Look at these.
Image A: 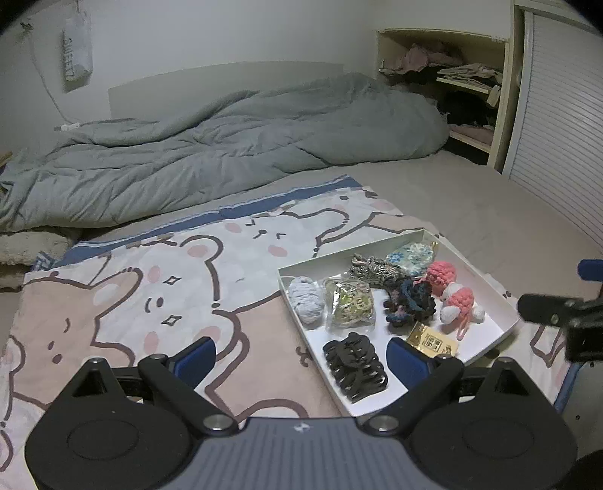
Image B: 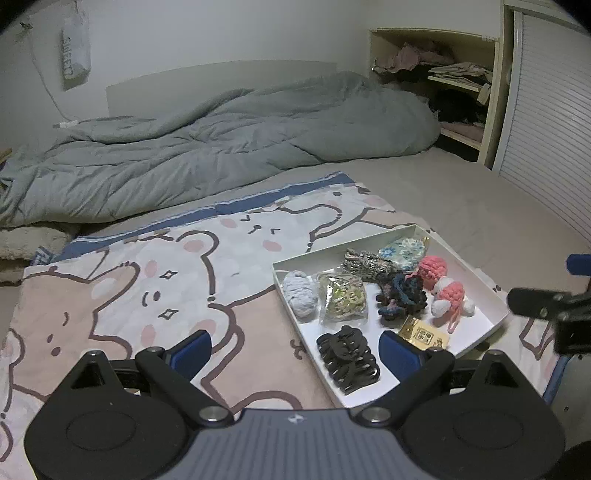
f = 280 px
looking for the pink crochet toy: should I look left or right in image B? right
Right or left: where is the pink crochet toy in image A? right
